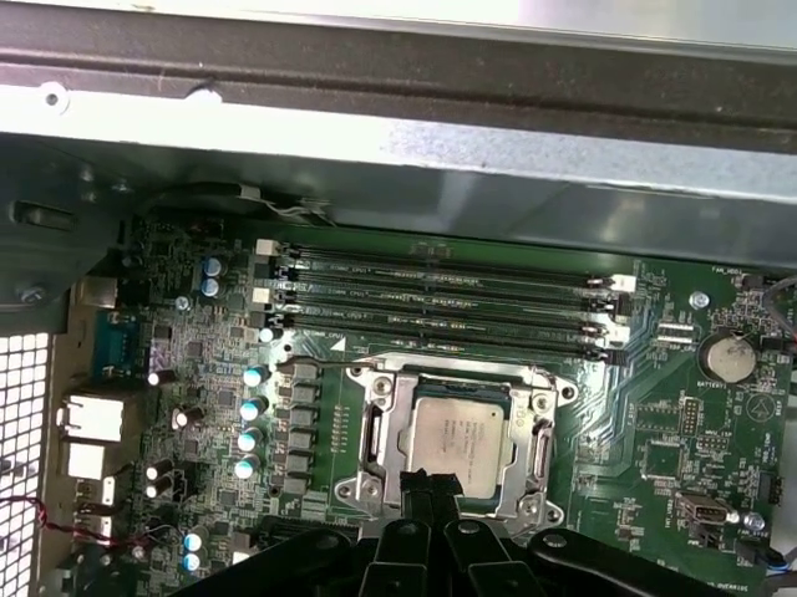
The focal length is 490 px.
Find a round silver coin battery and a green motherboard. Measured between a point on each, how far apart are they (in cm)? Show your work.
Round silver coin battery: at (725, 356), depth ≈ 20.8 cm
Green motherboard: at (648, 412), depth ≈ 21.6 cm
Difference across the image ≈ 3.9 cm
Depth difference = 21.6 − 20.8 = 0.8 cm
Distance = √(difference across the image² + depth difference²) = √(3.9² + 0.8²) = 4.0 cm
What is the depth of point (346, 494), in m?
0.22
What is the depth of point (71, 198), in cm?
15.3
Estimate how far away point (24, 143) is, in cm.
12.8
